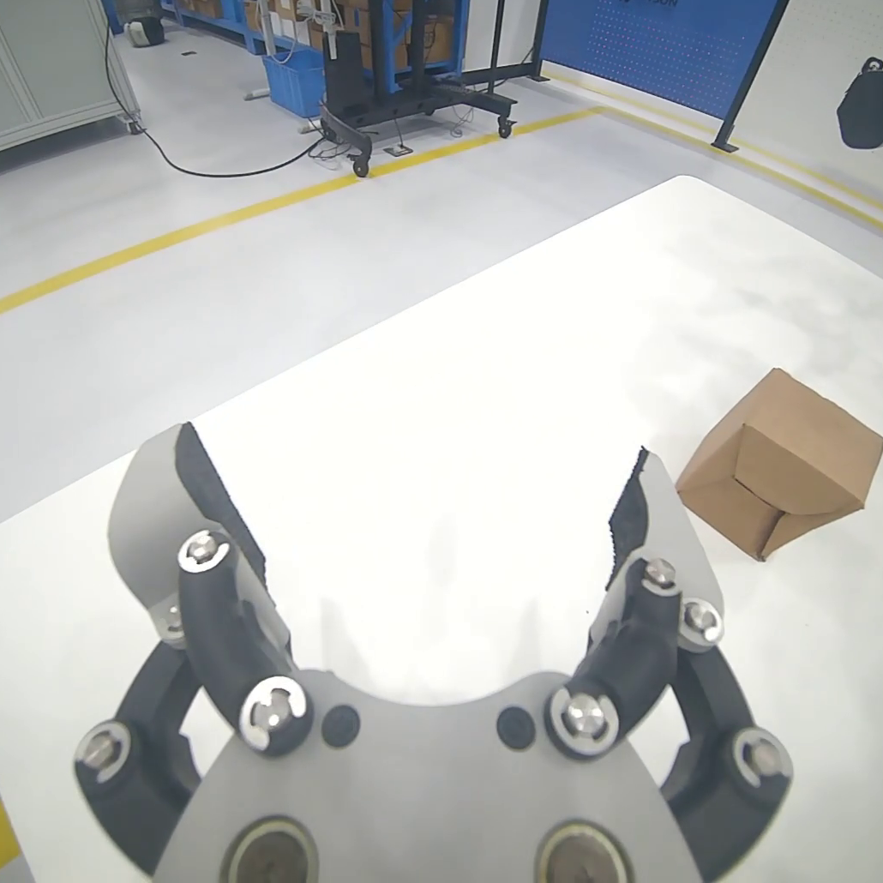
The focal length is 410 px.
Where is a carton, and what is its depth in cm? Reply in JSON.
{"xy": [783, 461], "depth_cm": 23.6}
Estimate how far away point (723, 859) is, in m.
0.053
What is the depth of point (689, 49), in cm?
230.2
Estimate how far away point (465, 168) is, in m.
2.012
